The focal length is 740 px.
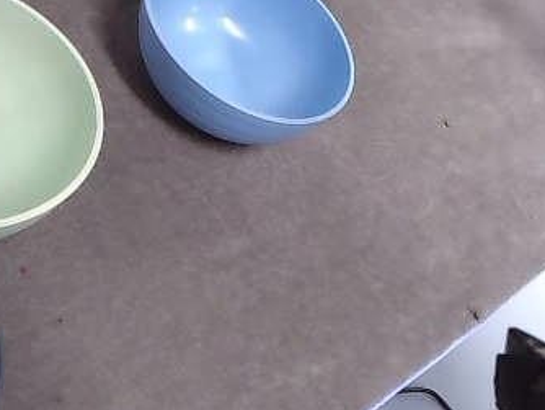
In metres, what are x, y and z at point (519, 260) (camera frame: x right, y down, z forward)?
(0.176, 0.040, 0.535)

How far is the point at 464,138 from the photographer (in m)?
0.58

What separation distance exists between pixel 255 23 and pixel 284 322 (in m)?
0.21

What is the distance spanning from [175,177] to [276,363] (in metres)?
0.12

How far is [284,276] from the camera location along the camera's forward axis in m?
0.42

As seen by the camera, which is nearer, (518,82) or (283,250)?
(283,250)

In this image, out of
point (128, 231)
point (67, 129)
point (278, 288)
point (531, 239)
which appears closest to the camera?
point (67, 129)

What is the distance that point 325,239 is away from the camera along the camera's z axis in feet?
1.49

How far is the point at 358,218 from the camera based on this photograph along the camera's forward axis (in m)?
0.48

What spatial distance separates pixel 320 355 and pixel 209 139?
145 mm

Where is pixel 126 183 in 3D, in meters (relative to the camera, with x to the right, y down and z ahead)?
(-0.080, -0.012, 0.402)

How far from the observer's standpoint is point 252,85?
0.49 metres

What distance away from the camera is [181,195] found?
417mm

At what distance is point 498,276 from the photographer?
0.51 m

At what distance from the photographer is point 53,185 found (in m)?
0.33

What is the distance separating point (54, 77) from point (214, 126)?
0.315 feet

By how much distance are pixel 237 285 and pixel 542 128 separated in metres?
0.37

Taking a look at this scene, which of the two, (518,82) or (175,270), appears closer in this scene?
(175,270)

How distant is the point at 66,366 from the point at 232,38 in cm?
25.8

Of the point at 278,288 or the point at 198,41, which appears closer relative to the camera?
the point at 278,288

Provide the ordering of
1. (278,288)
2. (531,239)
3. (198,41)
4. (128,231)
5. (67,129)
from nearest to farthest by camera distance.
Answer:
1. (67,129)
2. (128,231)
3. (278,288)
4. (198,41)
5. (531,239)

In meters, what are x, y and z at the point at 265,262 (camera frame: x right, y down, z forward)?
(-0.004, 0.032, 0.420)

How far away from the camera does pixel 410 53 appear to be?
0.61 meters
